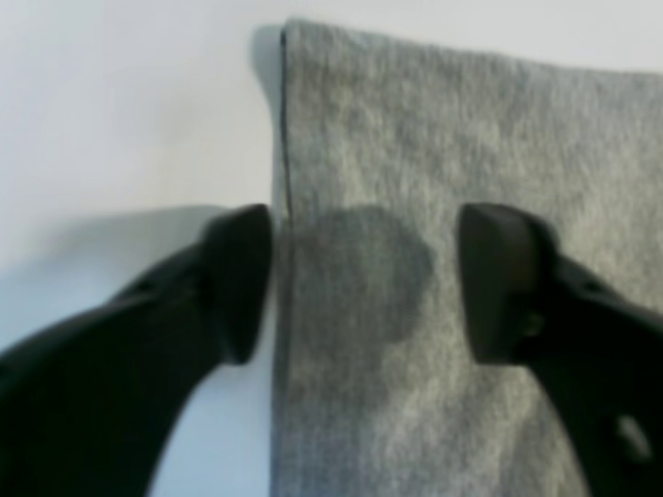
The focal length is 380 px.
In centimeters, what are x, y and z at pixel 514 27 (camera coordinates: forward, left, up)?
(15.1, -7.8, 9.4)

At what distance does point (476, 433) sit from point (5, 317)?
0.157m

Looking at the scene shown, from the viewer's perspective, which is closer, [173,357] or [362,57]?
[173,357]

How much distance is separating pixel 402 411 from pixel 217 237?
0.080m

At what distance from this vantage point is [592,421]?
0.219 feet

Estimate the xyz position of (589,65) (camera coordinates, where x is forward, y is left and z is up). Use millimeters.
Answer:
(151, -112, 80)

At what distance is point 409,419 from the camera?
0.389 feet

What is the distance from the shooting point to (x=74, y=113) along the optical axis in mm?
140

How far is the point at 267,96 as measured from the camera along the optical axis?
13.9 cm

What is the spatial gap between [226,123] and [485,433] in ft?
0.454

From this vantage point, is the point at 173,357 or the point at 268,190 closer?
the point at 173,357

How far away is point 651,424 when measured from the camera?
0.054 metres

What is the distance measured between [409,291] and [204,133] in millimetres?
90

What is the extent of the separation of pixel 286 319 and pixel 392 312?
1.38 inches

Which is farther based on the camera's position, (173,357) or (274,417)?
(274,417)

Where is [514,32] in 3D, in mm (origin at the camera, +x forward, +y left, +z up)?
(150, -77, 91)

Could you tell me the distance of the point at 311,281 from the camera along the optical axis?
12.5 cm

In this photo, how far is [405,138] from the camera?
0.135 meters

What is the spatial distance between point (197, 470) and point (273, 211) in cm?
8.4

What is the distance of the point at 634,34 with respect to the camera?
15.5 cm

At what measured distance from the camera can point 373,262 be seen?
4.99 inches
